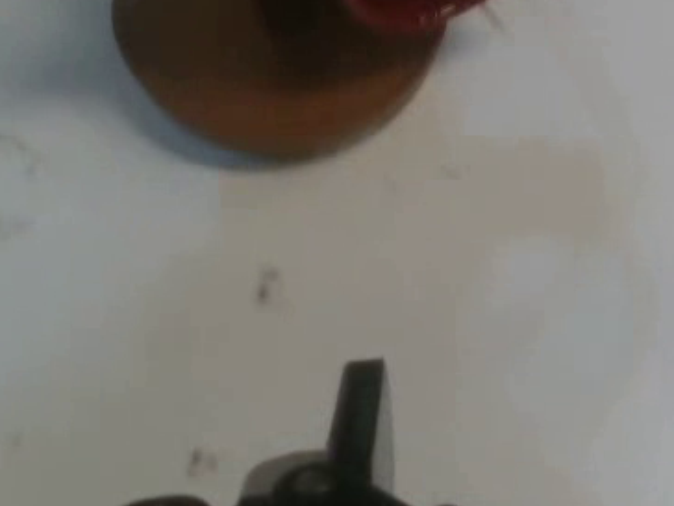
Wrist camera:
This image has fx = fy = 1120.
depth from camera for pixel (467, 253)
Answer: About 47 centimetres
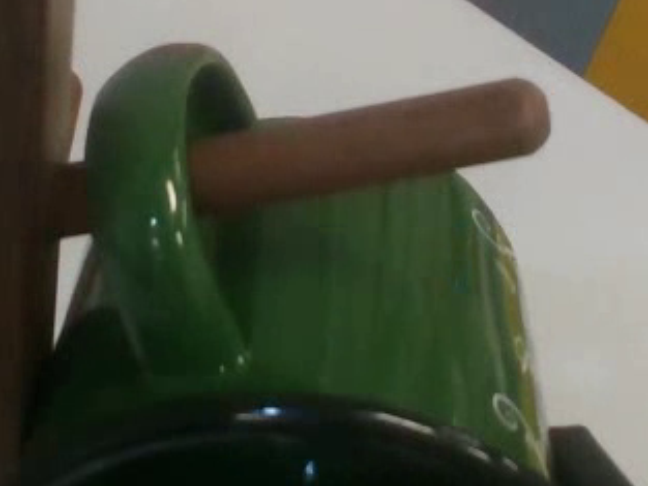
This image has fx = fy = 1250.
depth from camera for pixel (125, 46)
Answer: About 61 centimetres
